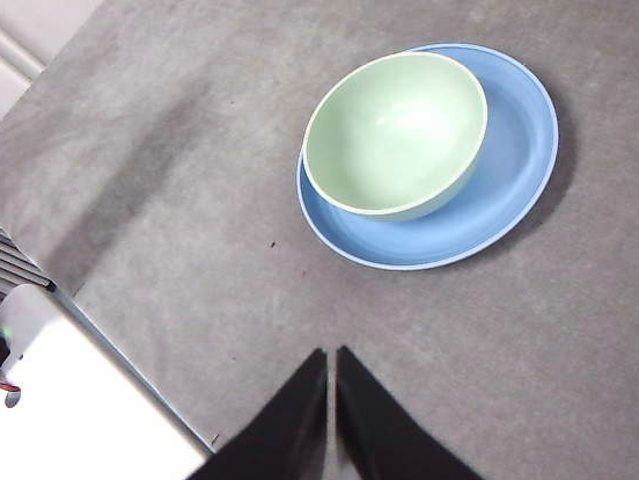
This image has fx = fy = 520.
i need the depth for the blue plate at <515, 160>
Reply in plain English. It's 38.3 centimeters away.
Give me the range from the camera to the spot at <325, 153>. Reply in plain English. 42.5 centimeters, roughly.
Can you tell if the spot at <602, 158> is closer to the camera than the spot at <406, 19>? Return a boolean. True
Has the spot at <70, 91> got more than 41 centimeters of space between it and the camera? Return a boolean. True
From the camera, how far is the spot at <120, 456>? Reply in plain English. It's about 41.9 centimeters away.
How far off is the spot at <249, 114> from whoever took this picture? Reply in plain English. I'd estimate 52.8 centimeters.
